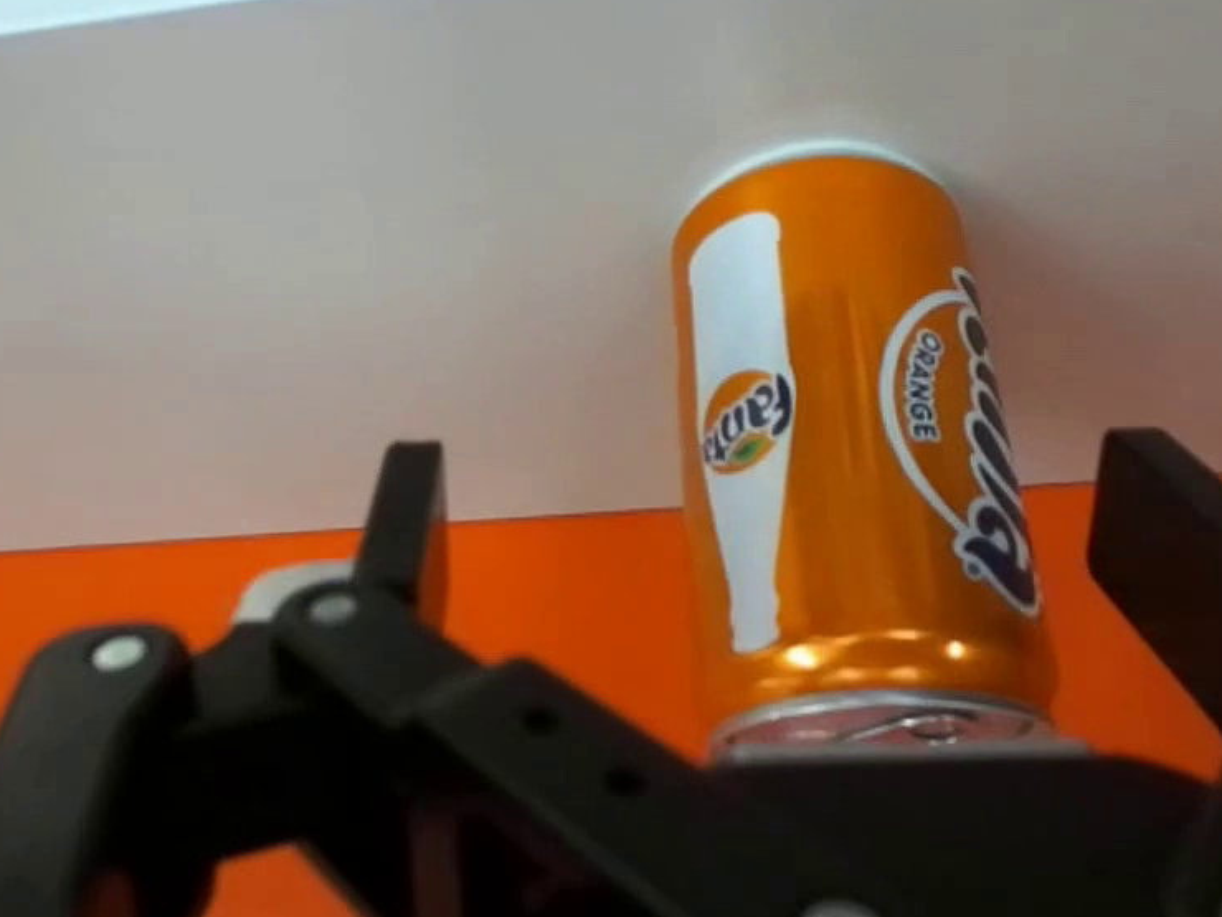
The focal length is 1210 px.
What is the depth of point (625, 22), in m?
0.201
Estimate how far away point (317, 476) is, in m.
0.342
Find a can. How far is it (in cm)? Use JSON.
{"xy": [839, 427], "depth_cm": 18.5}
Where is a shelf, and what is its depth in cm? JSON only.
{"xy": [53, 263], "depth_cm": 26.1}
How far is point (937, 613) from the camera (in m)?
0.168
